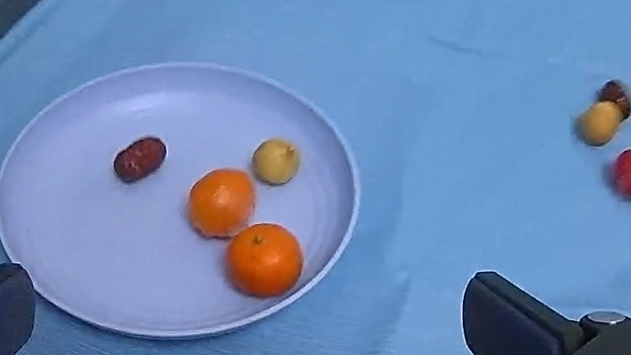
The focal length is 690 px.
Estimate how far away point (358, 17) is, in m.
0.537
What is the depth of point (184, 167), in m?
0.406
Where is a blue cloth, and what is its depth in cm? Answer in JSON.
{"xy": [455, 84], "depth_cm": 47.6}
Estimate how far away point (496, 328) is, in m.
0.118
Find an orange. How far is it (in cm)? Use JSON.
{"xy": [262, 262], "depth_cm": 32.9}
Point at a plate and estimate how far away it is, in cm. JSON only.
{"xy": [115, 253], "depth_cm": 36.0}
